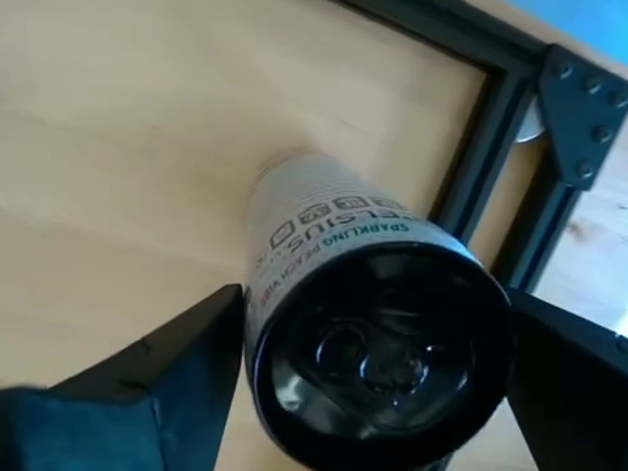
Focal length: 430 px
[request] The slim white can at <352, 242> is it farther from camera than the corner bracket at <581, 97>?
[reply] no
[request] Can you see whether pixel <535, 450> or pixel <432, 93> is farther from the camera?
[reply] pixel <432, 93>
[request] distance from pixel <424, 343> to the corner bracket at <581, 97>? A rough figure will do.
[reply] about 19 cm
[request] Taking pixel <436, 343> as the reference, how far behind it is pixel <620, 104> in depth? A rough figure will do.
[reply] about 13 cm
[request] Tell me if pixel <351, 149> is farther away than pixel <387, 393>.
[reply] yes
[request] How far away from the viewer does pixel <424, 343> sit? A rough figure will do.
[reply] about 9 cm
